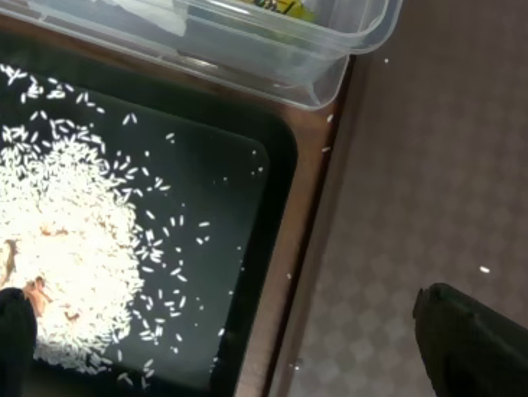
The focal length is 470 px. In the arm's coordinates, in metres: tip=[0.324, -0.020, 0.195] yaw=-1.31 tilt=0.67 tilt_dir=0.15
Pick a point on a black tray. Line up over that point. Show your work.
Black tray: pixel (232, 143)
Going straight down, the gripper lands at: (192, 264)
Error right in the image: about 0.025 m
Error up in the image: about 0.077 m
Image right, in the arm's axes = (cos(yaw), sin(yaw)) = (cos(-1.31), sin(-1.31)) = (0.258, -0.966)
Image up, in the arm's axes = (-sin(yaw), cos(yaw)) = (0.966, 0.258)
Move = error right * image right + error up * image up = 0.025 * (0.258, -0.966) + 0.077 * (0.966, 0.258) = (0.081, -0.004) m
Target = tip + move = (0.324, -0.020) + (0.081, -0.004) = (0.405, -0.024) m
Distance to move = sqrt(0.081^2 + (-0.004)^2) = 0.081 m
Lined up before the move (within 0.02 m)? 0.081 >= 0.02, so no
